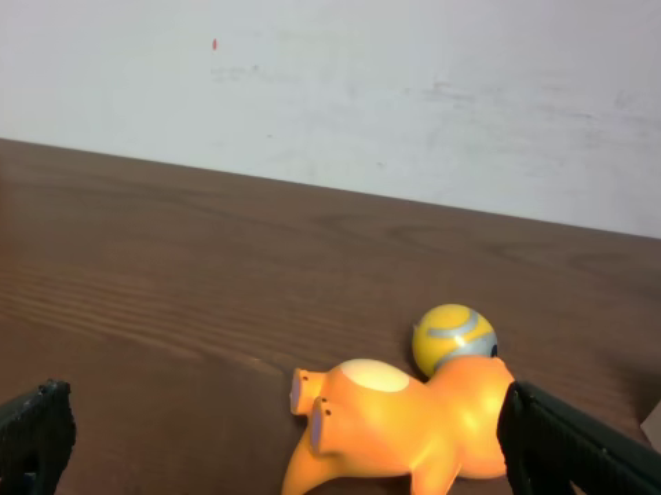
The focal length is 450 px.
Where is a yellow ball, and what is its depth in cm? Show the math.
Pixel: (456, 334)
Opposite edges: (414, 347), (489, 324)
Size in the image = sqrt((489 - 414)^2 + (347 - 324)^2) = 78 px
True size ≈ 5.3 cm
Distance from the camera = focal length * true size / size in the image = 450 * 5.3 / 78 = 30.6 cm
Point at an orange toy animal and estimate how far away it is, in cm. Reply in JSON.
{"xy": [394, 426], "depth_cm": 22.0}
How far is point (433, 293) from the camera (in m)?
0.428
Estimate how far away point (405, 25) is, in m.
0.494
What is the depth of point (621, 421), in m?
0.318
